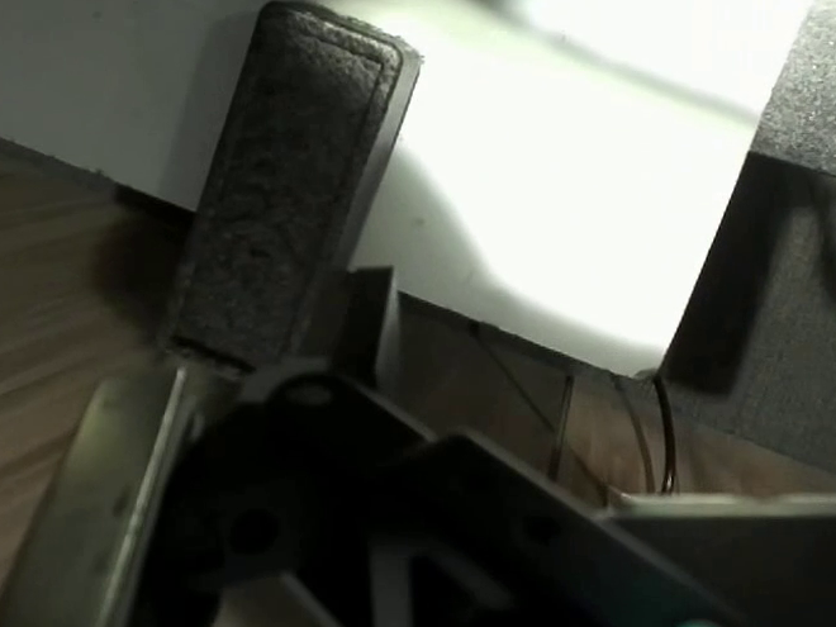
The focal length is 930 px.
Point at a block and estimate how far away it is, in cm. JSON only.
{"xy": [288, 176], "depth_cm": 30.3}
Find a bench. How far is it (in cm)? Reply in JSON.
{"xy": [58, 0], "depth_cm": 34.1}
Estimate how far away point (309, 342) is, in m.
0.313
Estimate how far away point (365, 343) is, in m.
0.126
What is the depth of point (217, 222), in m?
0.306
